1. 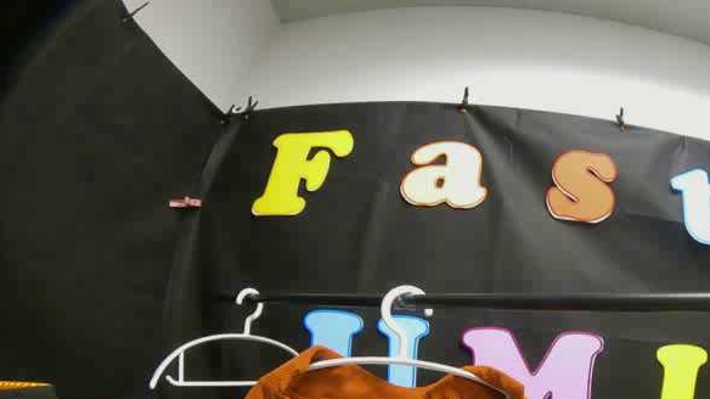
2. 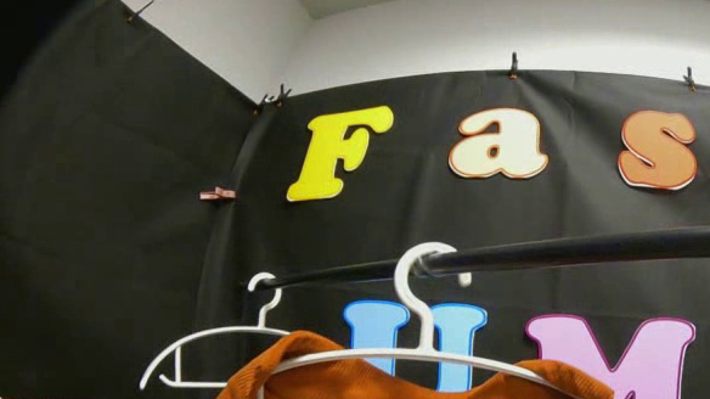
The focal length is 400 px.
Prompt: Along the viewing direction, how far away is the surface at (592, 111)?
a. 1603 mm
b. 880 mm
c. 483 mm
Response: b.

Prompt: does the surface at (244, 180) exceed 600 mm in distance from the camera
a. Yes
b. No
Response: a.

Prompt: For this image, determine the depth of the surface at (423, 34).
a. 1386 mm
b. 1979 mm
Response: a.

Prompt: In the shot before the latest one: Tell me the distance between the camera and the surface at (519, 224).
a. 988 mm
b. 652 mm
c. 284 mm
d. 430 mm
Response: a.

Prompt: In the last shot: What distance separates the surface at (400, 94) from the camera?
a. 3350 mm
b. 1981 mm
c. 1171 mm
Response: c.

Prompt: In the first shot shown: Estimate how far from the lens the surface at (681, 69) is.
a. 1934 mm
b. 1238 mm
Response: b.

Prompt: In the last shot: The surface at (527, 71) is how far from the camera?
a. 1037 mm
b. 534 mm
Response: a.

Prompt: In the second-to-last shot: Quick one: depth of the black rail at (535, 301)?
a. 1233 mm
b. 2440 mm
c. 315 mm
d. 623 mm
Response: c.

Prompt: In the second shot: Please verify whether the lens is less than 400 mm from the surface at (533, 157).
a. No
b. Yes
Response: a.

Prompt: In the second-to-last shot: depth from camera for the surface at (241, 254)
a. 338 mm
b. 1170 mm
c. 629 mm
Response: b.

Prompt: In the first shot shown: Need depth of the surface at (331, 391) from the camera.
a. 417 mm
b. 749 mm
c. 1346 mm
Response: a.

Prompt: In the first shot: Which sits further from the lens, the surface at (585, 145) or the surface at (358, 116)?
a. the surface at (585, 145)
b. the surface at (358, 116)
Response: b.

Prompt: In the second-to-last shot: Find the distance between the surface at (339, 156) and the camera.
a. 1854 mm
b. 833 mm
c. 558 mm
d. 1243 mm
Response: d.

